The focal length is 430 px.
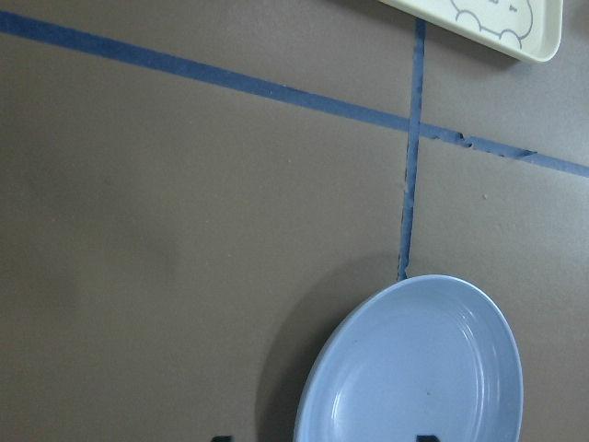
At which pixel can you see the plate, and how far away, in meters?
(414, 368), 0.329 meters

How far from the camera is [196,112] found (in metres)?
0.258

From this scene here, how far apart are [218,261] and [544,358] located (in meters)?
0.348

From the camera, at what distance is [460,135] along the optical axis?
1.196ft

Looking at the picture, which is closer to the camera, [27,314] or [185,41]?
[27,314]

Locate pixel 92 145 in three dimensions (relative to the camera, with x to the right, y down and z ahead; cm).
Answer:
(-10.9, -4.2, 23.1)

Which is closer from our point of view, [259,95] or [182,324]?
[182,324]

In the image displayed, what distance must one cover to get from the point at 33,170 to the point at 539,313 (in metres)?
0.437

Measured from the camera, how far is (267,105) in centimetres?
28.0

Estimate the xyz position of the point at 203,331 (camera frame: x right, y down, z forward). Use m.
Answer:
(-0.055, 0.065, 0.258)

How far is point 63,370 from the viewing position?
22.2 centimetres

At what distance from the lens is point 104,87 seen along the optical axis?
234 mm

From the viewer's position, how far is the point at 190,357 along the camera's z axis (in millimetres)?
254

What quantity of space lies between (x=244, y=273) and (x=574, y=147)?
1.266ft

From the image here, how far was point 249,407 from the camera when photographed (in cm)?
27.1

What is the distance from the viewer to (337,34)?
1.004ft

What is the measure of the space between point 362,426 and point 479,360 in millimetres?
124

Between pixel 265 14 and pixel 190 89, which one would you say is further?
pixel 265 14
